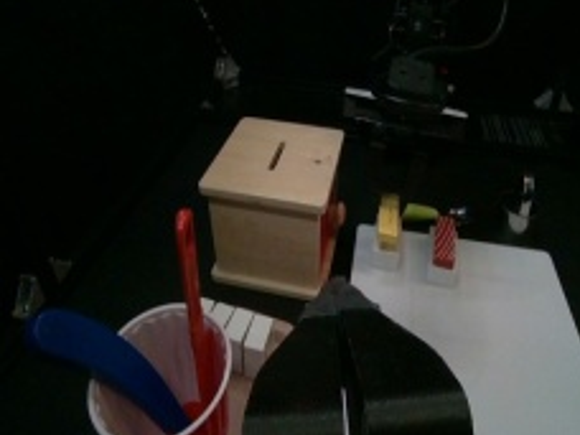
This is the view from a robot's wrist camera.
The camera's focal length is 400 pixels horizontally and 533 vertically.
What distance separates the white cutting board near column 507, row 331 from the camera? approximately 46.3cm
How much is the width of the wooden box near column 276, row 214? approximately 16.9cm
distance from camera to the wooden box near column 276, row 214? approximately 45.9cm
